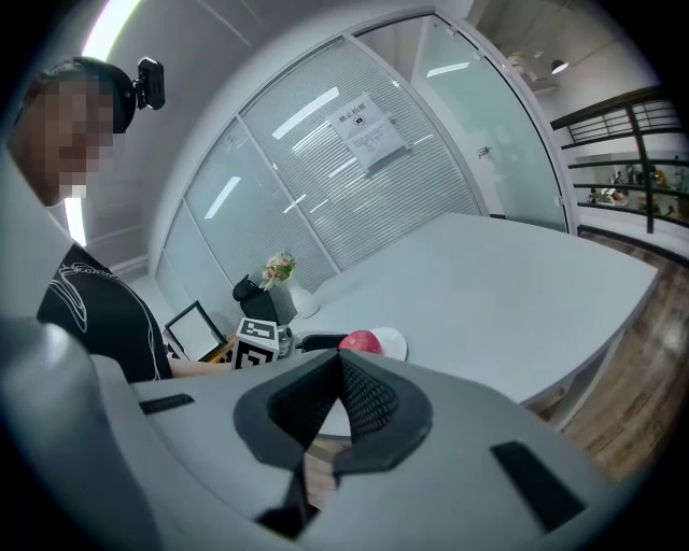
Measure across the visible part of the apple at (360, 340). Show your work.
True size ~ 6.4 cm
Edges: (343, 338), (380, 343)
Size in pixels = sqrt((380 - 343)**2 + (343 - 338)**2) = 37 px
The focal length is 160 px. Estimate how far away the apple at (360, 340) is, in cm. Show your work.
Distance from the camera = focal length * true size / size in pixels = 160 * 6.4 / 37 = 27.7 cm
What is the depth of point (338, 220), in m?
1.095
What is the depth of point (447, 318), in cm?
26.5
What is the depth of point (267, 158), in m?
1.027
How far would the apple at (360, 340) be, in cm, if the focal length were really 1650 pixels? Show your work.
Distance from the camera = focal length * true size / size in pixels = 1650 * 6.4 / 37 = 285.4 cm
